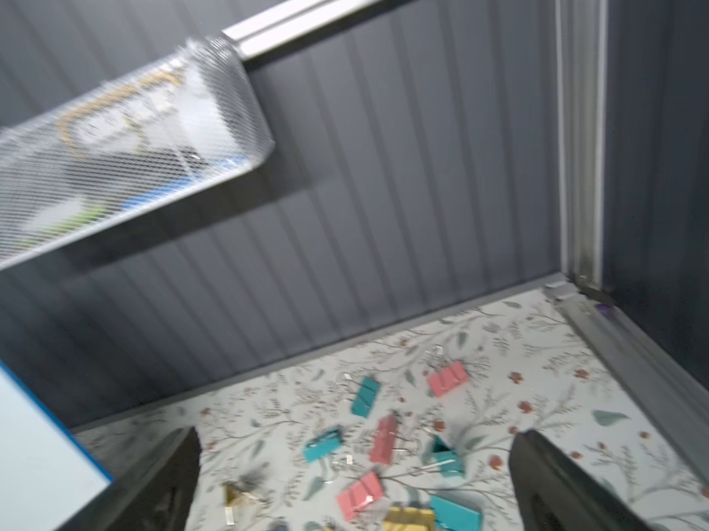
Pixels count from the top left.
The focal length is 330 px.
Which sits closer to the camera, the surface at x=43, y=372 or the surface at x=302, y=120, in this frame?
the surface at x=302, y=120

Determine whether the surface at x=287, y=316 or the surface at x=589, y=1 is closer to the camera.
the surface at x=589, y=1

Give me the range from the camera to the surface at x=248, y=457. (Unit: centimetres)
around 48.9 centimetres

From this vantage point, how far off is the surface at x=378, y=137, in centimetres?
around 43.9 centimetres

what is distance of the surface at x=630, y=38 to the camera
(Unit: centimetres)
around 33.8 centimetres

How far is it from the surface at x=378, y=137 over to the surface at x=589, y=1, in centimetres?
around 26.5 centimetres

